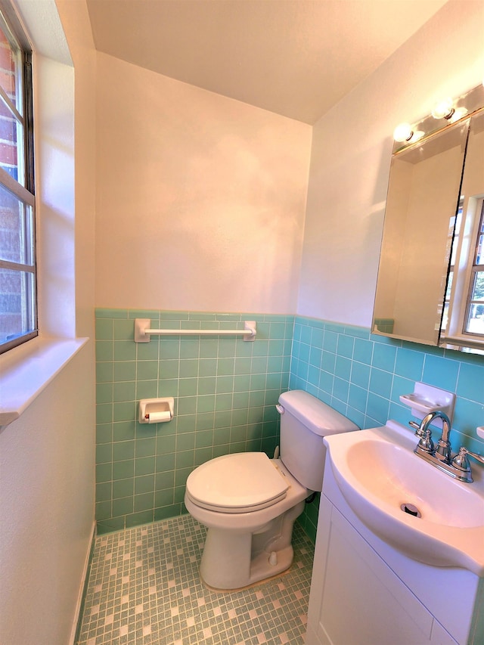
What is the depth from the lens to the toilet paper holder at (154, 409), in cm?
147.3
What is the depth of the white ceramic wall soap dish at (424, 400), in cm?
94.9
